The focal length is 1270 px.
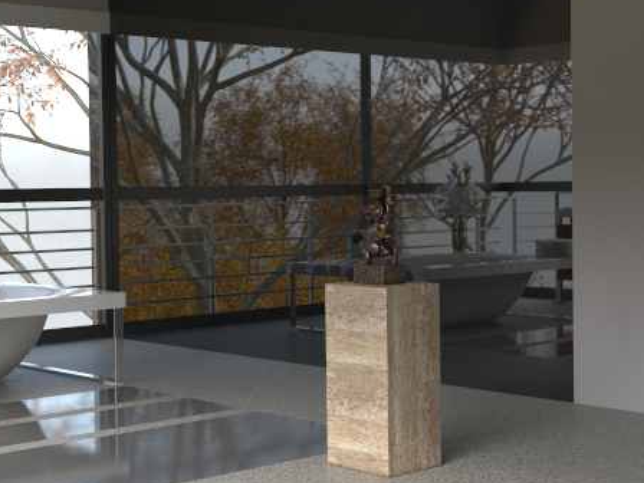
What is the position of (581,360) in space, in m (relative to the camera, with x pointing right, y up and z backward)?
(1.25, -0.57, -6.20)

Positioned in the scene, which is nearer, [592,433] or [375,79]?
[592,433]

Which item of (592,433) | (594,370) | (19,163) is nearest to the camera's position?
(592,433)

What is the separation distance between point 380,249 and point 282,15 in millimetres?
3193

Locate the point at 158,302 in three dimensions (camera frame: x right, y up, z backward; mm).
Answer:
(-1123, -420, -8746)

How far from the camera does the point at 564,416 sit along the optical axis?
5894 mm

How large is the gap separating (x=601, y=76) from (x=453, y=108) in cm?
93

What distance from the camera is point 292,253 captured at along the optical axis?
7709 millimetres

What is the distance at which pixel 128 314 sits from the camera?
9.01 meters

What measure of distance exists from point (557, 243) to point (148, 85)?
11.7ft

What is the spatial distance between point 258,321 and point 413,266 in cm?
138

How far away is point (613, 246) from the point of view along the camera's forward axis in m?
6.04

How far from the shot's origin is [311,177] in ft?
24.8

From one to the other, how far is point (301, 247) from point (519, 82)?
73.6 inches

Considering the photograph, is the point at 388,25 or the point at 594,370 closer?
the point at 594,370

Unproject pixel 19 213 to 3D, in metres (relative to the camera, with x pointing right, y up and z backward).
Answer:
(-2.50, 0.23, -10.45)

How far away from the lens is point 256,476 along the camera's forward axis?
4.73 meters

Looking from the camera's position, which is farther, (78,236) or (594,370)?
(78,236)

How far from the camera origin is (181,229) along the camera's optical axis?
852cm

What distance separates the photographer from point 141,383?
23.0ft

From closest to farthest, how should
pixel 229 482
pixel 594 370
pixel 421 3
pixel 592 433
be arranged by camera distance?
pixel 229 482, pixel 592 433, pixel 594 370, pixel 421 3

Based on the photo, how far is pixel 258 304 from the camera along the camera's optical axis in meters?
7.96

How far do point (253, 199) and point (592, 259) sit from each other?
99.7 inches
